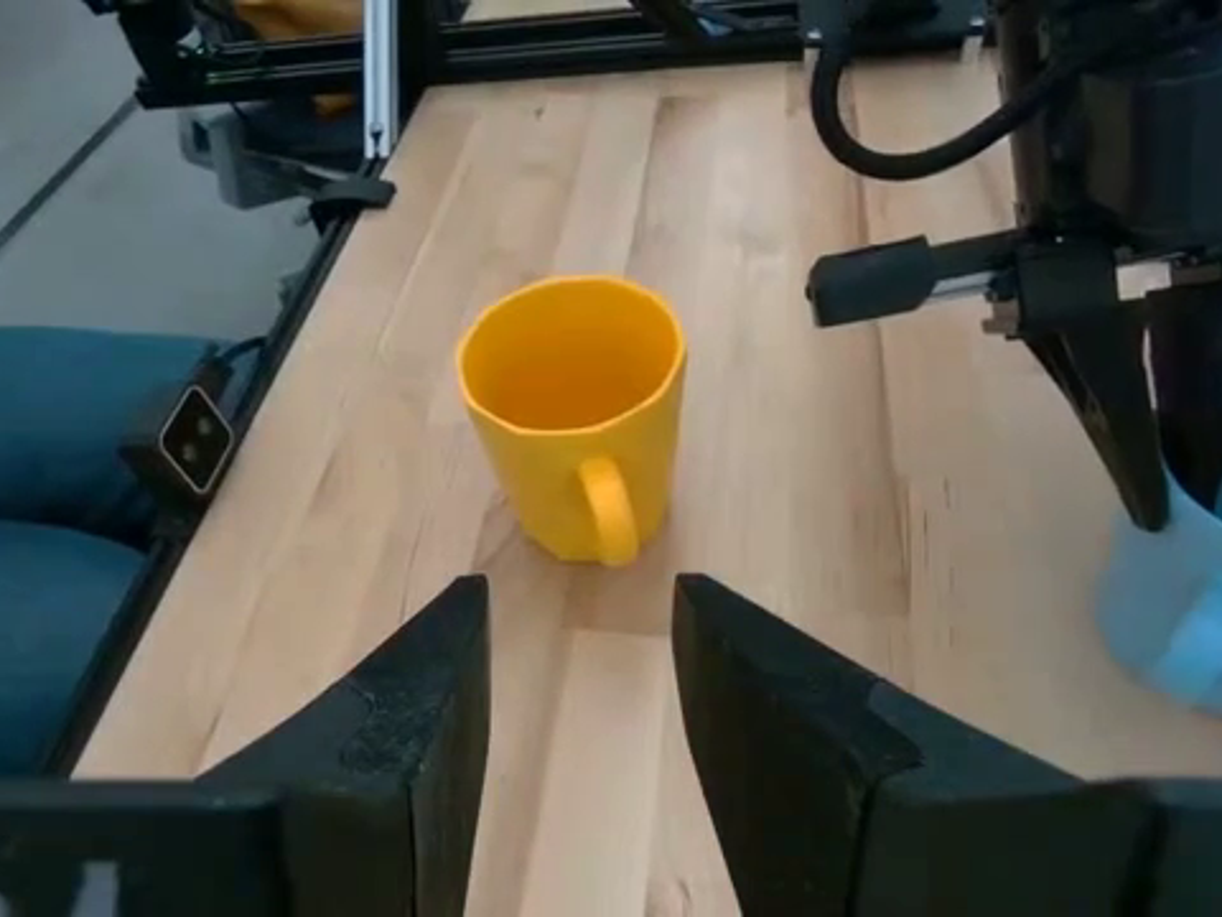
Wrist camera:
Question: I need the actual distance from the handle at (602, 475) to the yellow mug at (574, 347), not the on-screen one.
Answer: ~8.5 cm

Question: How wide is the yellow mug from the gripper's point of view?
Answer: ~7.8 cm

Question: Length of the yellow mug (longest side)?
Answer: ~12.0 cm

Question: I'd like the distance from the camera to the yellow mug.
Answer: ~36.1 cm

Question: How far from the camera would you say the handle at (602, 475) is?
Answer: ~29.7 cm

